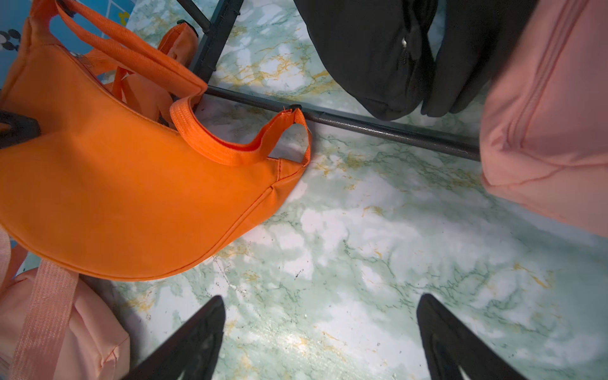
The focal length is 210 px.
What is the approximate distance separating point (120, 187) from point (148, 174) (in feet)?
0.08

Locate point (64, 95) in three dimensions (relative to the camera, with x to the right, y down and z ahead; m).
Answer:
(-0.205, -0.068, 0.173)

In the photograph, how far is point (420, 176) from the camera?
0.746ft

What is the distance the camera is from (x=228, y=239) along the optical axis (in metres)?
0.22

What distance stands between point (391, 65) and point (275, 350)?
0.28 meters

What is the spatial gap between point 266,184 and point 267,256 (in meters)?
0.09

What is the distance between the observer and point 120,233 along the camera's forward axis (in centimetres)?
18.5

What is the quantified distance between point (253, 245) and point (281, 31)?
30.2 cm

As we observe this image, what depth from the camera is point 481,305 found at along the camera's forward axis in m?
0.19

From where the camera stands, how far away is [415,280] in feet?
0.68

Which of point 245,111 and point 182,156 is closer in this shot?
point 182,156

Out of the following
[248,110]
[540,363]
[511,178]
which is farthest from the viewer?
[248,110]

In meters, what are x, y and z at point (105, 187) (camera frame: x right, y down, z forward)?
(-0.184, 0.001, 0.185)

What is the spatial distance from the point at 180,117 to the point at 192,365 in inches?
6.31

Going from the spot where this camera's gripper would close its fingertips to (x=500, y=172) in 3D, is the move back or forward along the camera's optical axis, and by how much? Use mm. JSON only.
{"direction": "forward", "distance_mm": 49}

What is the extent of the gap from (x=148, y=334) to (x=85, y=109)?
0.859 feet

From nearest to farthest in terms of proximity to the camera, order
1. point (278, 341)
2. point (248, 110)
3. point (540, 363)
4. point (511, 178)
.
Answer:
point (511, 178)
point (540, 363)
point (278, 341)
point (248, 110)

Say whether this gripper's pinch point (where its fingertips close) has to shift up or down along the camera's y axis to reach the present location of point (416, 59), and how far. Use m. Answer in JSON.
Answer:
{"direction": "up", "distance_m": 0.133}

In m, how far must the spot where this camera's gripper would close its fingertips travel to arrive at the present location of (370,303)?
0.14

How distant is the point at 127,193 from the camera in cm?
19.1

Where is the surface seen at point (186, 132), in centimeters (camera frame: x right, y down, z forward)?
(-10.5, -4.1, 17.3)

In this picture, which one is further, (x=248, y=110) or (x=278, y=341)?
(x=248, y=110)

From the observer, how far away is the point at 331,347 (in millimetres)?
214

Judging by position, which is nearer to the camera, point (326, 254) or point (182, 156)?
point (182, 156)

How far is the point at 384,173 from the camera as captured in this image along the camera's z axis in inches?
9.39

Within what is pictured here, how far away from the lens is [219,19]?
13.66 inches

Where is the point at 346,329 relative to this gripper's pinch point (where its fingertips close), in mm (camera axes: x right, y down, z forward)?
(30, 85, 119)
